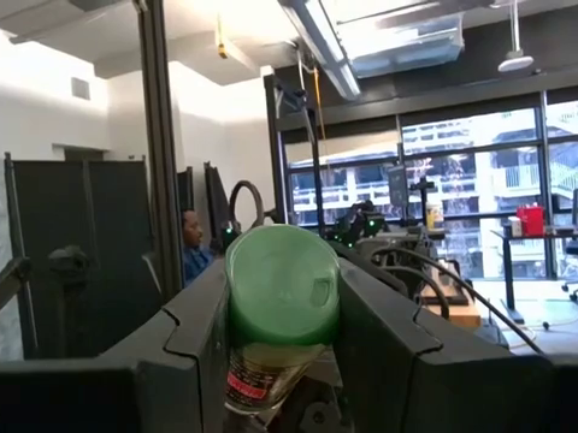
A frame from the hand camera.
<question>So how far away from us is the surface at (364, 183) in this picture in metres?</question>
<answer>5.09 m</answer>
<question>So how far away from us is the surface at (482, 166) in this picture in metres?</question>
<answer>4.78 m</answer>
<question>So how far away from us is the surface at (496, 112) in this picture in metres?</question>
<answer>4.73 m</answer>
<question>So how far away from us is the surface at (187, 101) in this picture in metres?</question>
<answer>4.42 m</answer>
